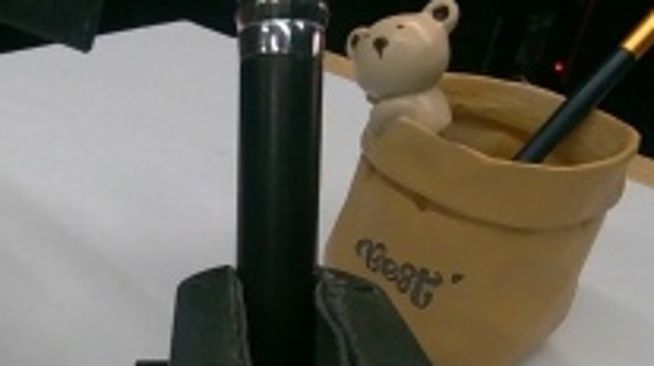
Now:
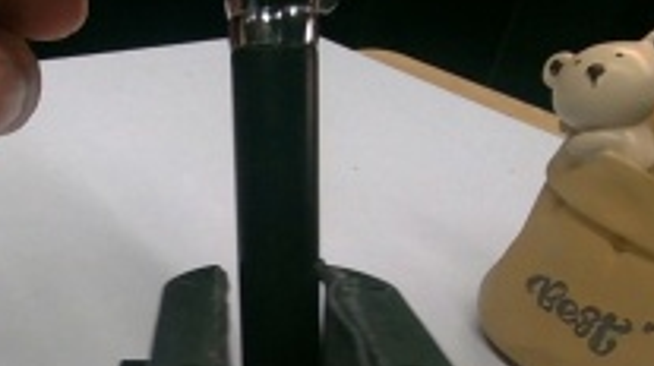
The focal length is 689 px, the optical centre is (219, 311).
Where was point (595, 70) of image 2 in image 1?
[380, 43]
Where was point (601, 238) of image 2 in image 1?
[407, 199]
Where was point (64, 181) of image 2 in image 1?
out of view
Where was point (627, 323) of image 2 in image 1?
[437, 275]
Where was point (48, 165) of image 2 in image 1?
out of view
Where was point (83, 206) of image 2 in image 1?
out of view
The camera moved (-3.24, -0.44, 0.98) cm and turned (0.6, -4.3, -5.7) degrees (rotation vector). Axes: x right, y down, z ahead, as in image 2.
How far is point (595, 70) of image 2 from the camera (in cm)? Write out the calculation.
In image 1: (380, 43)
Lens distortion: small
With the camera's turn undone = (380, 43) rotated by (-0.6, 4.3, 5.7) degrees = (461, 66)
Parallax in x = 461 - 595 = -134 px
Pixels from centre = 461 - 219 = 242 px
Depth = (focal length × move right - pixels from centre × move ahead) / parallax = (689 × (-3.24) - 242 × 0.98) / (-134) = (-2232.36 - 237.16) / (-134) = -2469.52 / (-134) = 18.4 cm
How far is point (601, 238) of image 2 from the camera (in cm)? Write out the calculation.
In image 1: (407, 199)
Lens distortion: small
With the camera's turn undone = (407, 199) rotated by (-0.6, 4.3, 5.7) degrees = (474, 226)
Parallax in x = 474 - 601 = -127 px
Pixels from centre = 474 - 219 = 255 px
Depth = (focal length × move right - pixels from centre × move ahead) / parallax = (689 × (-3.24) - 255 × 0.98) / (-127) = (-2232.36 - 249.9) / (-127) = -2482.26 / (-127) = 19.5 cm
